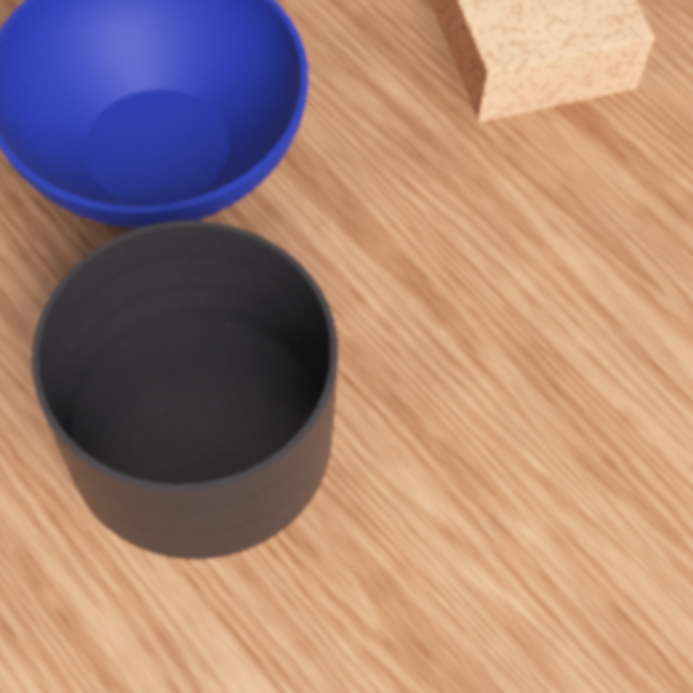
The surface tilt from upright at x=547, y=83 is 0 deg.
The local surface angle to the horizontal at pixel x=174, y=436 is 0 deg.
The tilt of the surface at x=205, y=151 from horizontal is 0 deg.
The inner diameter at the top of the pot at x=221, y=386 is 13.9 centimetres.
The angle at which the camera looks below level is 61 deg.
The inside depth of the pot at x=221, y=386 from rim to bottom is 9.3 centimetres.
